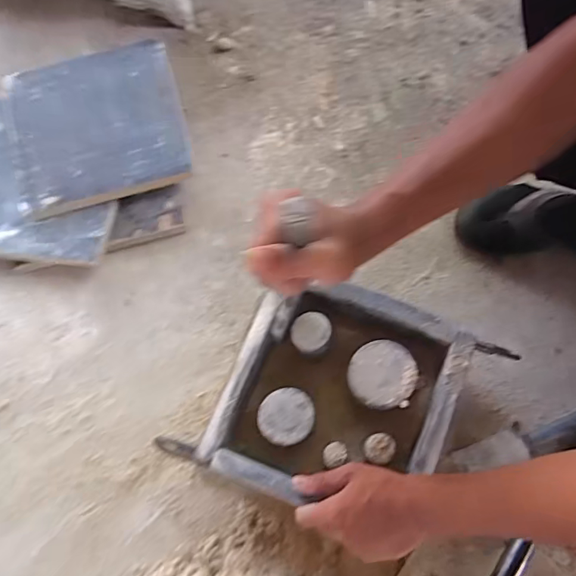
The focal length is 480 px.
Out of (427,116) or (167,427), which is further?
(427,116)

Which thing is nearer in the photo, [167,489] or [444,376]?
[444,376]

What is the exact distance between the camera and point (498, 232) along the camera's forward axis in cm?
65.6

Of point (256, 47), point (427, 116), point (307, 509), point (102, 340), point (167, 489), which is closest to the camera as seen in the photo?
point (307, 509)

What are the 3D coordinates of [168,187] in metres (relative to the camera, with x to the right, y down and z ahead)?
(-0.167, -0.140, 0.709)

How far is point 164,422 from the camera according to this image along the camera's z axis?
632 mm

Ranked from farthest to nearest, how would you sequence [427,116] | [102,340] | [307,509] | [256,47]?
[256,47] > [427,116] > [102,340] > [307,509]

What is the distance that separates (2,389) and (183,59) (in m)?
0.567

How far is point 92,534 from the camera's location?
1.941 ft

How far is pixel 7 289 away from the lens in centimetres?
70.0

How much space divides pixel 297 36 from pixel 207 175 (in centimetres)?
29.3

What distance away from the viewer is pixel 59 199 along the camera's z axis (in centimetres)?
68.7

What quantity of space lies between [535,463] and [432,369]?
0.214m

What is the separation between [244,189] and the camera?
730mm

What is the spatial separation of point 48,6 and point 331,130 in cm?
51.6

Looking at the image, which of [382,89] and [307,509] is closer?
[307,509]

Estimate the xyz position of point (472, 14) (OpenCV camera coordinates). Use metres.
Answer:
(0.313, -0.458, 0.818)

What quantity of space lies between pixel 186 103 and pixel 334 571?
2.309 feet

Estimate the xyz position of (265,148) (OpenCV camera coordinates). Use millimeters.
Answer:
(-31, -210, 756)

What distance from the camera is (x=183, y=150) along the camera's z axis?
27.88 inches

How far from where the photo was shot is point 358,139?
744mm

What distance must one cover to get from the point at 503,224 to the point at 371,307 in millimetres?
259

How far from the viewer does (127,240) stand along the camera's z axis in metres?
0.703
